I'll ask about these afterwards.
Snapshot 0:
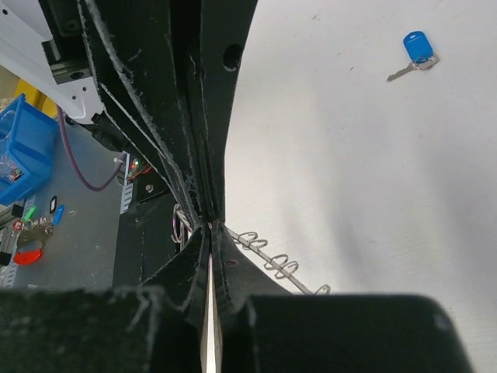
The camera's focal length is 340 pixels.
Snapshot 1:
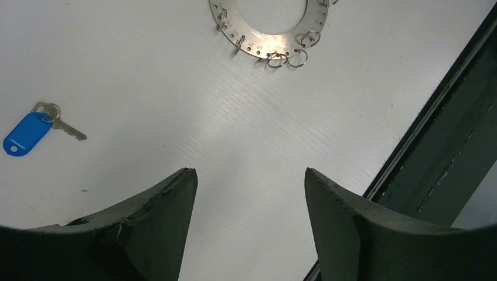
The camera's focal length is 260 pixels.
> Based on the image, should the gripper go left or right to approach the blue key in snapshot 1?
Left.
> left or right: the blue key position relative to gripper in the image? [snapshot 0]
Right.
